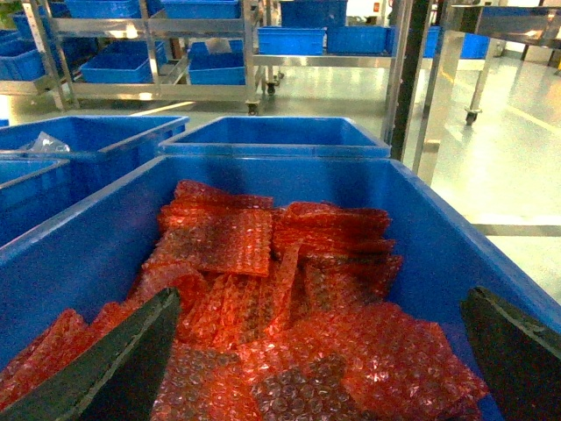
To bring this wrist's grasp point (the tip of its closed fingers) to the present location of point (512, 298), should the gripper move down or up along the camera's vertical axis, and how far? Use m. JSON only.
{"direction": "down", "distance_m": 0.026}

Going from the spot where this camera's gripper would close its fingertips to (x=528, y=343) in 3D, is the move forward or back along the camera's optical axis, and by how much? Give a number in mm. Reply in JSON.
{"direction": "back", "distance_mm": 24}

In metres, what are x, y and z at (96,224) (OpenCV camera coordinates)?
(-0.179, 0.007, 0.330)

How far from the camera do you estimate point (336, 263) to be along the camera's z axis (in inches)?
16.36

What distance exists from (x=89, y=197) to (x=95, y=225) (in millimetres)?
32

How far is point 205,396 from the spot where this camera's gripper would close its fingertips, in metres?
0.164

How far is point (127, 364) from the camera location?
0.237 feet

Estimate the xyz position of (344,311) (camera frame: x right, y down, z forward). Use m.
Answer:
(0.048, 0.078, 0.289)

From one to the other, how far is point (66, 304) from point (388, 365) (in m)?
0.253

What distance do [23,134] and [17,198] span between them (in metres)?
0.518

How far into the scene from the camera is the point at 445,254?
0.303 meters

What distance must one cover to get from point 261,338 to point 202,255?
0.141 meters

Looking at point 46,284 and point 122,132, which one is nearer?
point 46,284

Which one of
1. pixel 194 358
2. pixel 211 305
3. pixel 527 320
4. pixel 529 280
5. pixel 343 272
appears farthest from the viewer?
pixel 343 272

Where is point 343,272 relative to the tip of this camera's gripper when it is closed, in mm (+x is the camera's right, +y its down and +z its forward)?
(57, 42, 314)

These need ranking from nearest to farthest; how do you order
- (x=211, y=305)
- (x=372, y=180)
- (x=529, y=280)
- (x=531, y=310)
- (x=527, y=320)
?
(x=527, y=320), (x=531, y=310), (x=529, y=280), (x=211, y=305), (x=372, y=180)

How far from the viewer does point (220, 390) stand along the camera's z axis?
0.228 meters

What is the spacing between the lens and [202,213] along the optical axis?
46.2 cm

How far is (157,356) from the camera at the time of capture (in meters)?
0.085

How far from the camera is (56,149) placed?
754 mm

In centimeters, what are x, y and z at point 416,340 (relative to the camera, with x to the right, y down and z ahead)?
(9.3, 8.9, 25.2)

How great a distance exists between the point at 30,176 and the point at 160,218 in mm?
164

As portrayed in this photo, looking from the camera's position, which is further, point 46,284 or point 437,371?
point 46,284

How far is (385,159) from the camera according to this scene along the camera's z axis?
1.707 ft

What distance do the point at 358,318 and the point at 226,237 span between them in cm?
19.8

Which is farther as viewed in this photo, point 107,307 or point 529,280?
point 107,307

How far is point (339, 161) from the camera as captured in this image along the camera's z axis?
0.517 metres
